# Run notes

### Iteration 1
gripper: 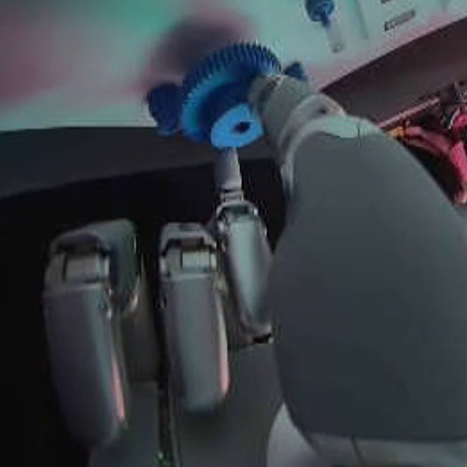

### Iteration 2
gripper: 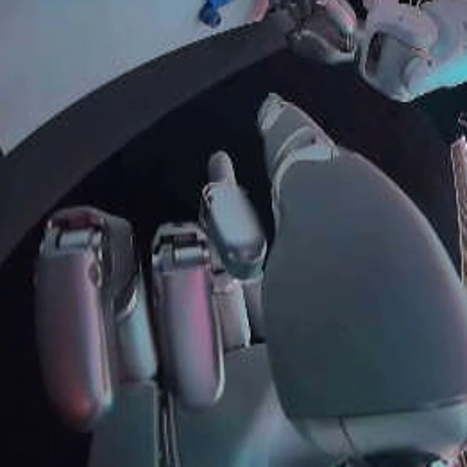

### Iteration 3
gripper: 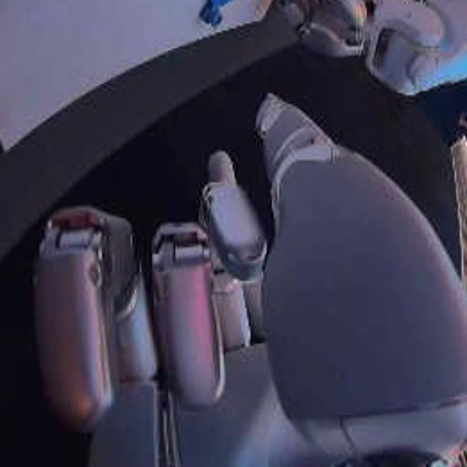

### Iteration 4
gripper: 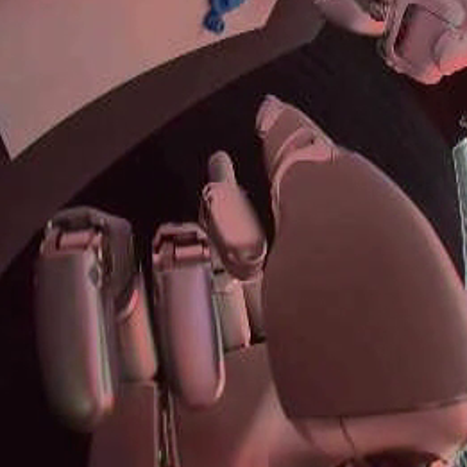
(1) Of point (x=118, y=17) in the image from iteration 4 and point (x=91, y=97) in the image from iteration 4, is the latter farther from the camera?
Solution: yes
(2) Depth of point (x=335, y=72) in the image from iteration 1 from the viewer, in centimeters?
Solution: Point (x=335, y=72) in the image from iteration 1 has a depth from the camera of 20.0cm.
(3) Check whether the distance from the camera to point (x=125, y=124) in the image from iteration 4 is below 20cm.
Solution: no
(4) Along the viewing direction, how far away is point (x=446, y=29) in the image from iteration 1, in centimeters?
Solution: Point (x=446, y=29) in the image from iteration 1 is at a depth of 13.7cm.
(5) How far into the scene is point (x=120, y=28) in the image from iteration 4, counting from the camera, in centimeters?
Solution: The distance from the camera to point (x=120, y=28) in the image from iteration 4 is 16.9cm.
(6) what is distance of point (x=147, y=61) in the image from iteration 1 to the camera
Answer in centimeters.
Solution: Relative to the camera, point (x=147, y=61) in the image from iteration 1 sits at a depth of 11.5cm.
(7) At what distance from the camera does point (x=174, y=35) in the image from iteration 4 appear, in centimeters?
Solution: Point (x=174, y=35) in the image from iteration 4 appears at a camera distance of 23.0cm.
